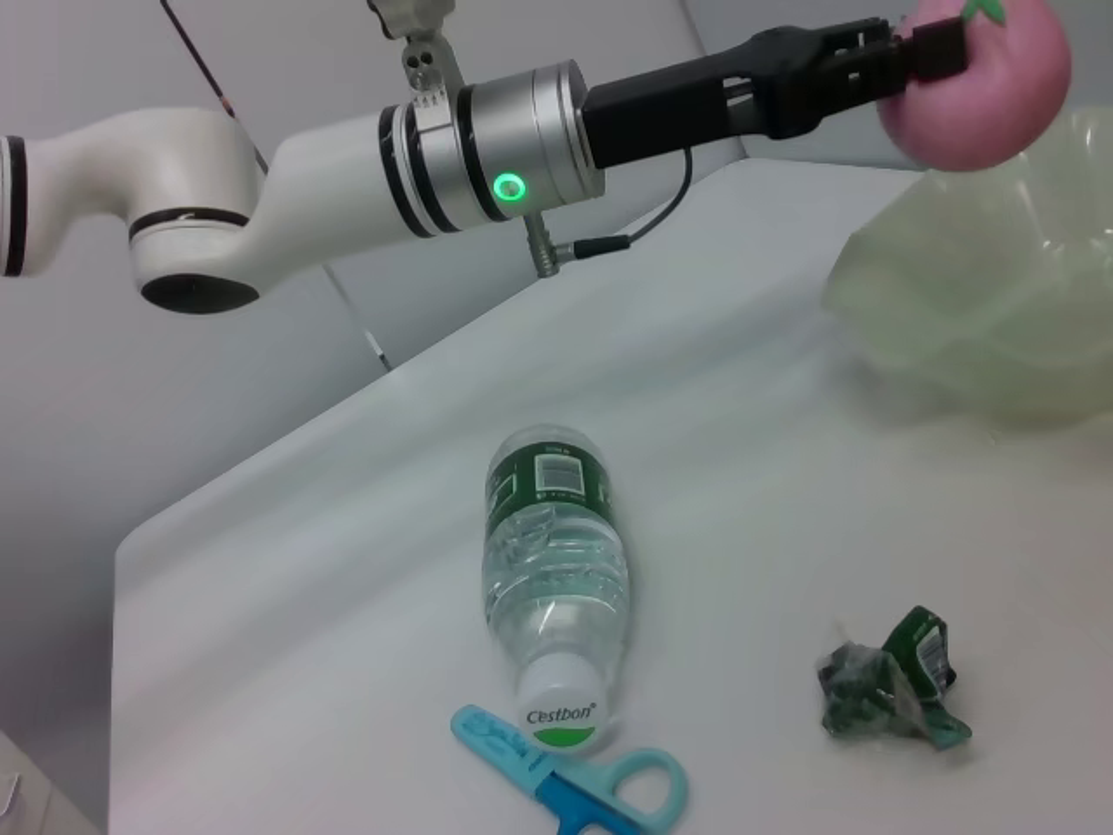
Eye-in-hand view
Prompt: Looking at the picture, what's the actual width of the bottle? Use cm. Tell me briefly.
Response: 5.7 cm, roughly.

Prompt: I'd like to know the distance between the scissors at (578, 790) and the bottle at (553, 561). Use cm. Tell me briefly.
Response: Roughly 8.4 cm.

